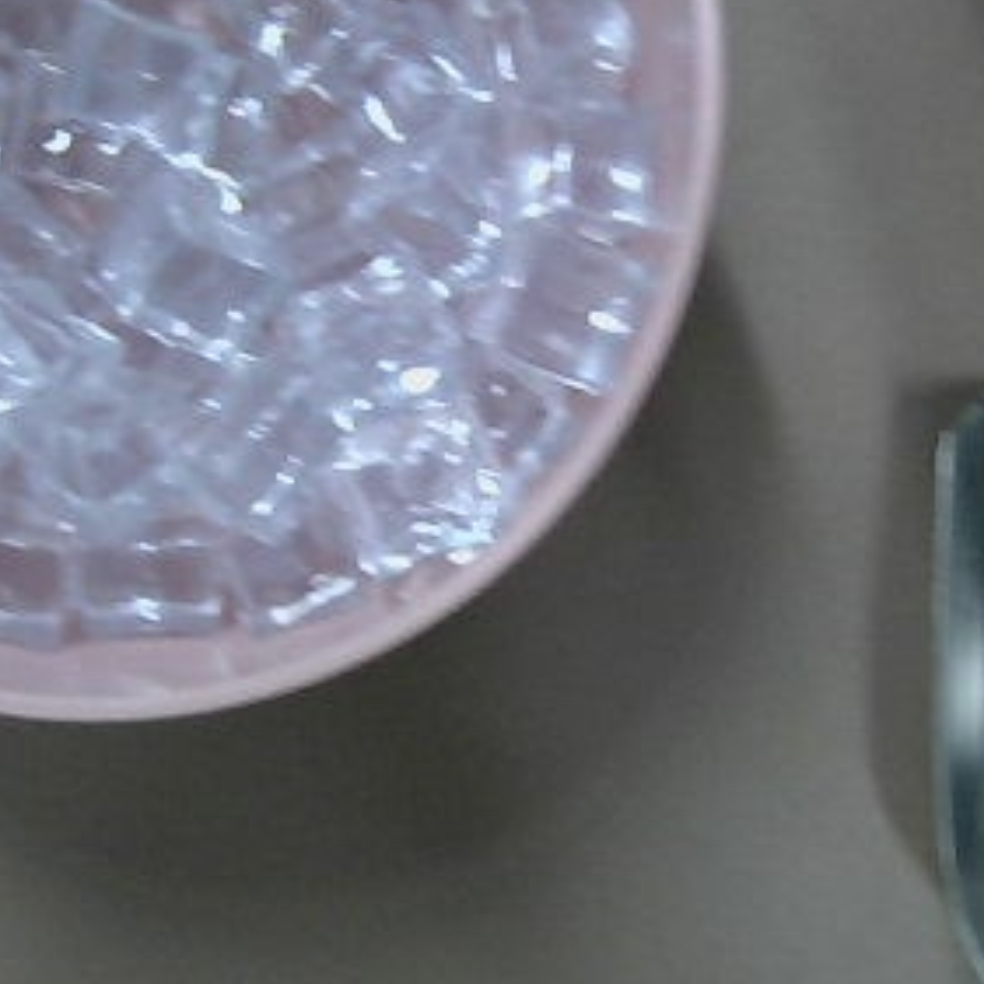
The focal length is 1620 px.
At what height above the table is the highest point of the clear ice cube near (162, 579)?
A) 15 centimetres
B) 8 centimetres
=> B) 8 centimetres
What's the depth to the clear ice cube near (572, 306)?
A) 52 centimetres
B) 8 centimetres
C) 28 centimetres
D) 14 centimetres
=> C) 28 centimetres
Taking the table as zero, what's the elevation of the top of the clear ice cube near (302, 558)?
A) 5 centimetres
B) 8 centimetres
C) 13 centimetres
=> B) 8 centimetres
